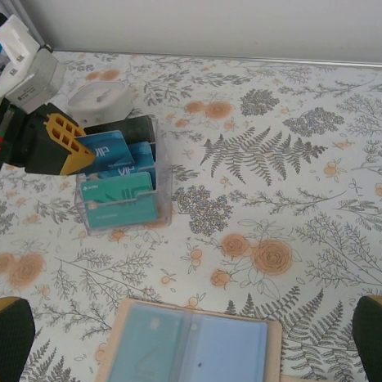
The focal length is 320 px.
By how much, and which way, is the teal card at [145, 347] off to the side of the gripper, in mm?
Should be 43 mm left.
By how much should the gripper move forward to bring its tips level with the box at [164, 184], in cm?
Approx. 29.9 cm.
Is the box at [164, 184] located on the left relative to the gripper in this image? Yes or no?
Yes.
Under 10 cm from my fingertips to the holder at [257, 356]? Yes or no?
No.
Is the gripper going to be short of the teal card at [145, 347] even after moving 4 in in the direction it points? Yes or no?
Yes.
